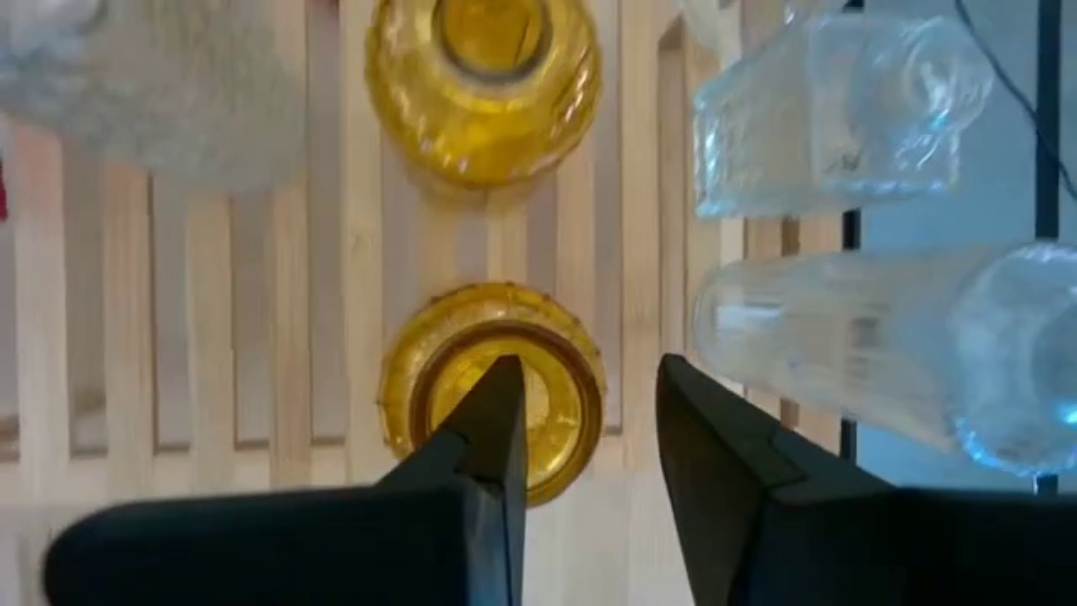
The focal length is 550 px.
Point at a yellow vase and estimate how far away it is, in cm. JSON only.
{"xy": [483, 66], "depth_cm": 12.8}
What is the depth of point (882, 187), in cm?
16.1
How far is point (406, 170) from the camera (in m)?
0.212
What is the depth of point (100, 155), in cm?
19.6
